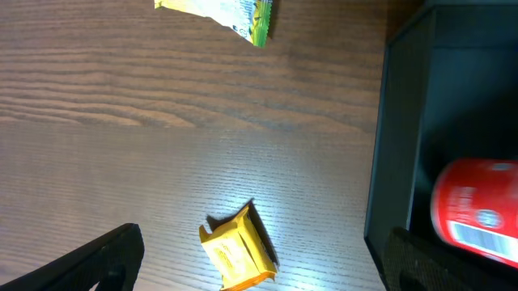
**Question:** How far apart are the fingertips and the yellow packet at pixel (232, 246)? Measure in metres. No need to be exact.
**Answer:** 0.16 m

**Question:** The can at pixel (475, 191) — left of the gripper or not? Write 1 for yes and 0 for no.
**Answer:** 0

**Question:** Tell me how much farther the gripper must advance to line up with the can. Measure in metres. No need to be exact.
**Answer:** 0.07 m

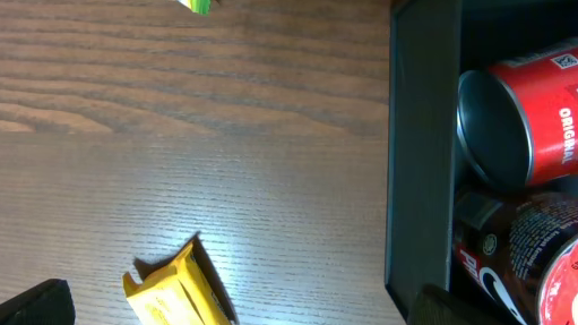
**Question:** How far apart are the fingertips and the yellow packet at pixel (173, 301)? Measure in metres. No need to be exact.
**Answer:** 0.16 m

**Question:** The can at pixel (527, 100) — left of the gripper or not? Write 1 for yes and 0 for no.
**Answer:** 0

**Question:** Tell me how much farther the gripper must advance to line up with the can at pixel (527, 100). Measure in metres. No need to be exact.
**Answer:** 0.09 m

